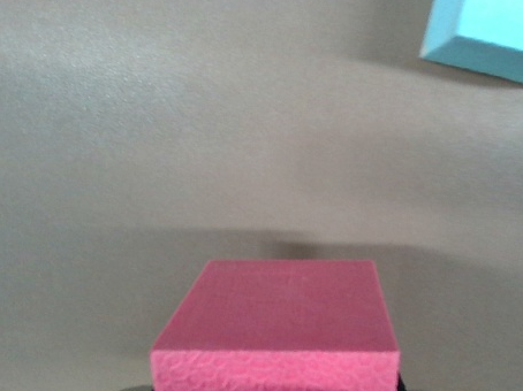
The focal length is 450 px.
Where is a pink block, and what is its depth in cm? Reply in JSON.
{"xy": [274, 360], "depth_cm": 10.8}
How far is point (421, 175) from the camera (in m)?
0.20
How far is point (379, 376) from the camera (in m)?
0.11
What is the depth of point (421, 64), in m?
0.19
